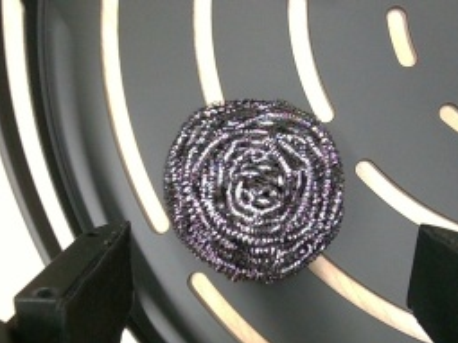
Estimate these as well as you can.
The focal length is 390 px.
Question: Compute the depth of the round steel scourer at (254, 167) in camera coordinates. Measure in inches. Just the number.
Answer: 4.8

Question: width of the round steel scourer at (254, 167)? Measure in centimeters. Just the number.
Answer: 5.8

